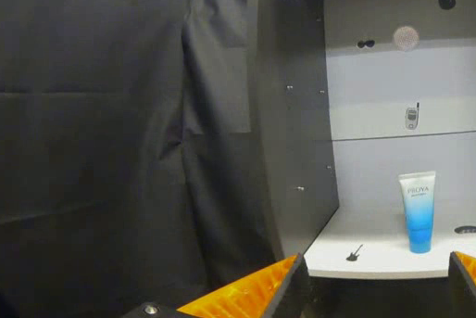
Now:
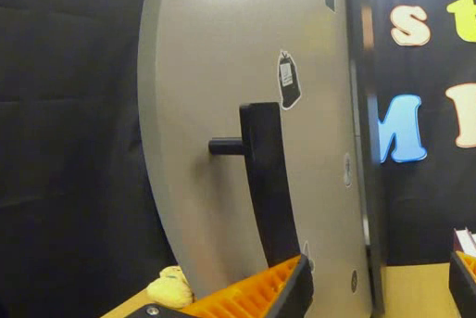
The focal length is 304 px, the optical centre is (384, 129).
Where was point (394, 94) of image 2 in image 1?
out of view
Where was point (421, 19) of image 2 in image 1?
out of view
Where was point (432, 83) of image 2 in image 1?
out of view
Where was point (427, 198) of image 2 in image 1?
out of view
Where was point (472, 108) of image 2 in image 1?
out of view
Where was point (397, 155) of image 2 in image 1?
out of view
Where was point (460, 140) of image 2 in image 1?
out of view
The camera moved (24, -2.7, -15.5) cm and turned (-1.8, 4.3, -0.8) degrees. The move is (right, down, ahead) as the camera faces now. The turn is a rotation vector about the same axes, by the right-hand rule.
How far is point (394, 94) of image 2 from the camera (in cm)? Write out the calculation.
In image 1: out of view, so can't triangulate
Depth ~ 124.2 cm
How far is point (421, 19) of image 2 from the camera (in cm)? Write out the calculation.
In image 1: out of view, so can't triangulate
Depth ~ 129.8 cm
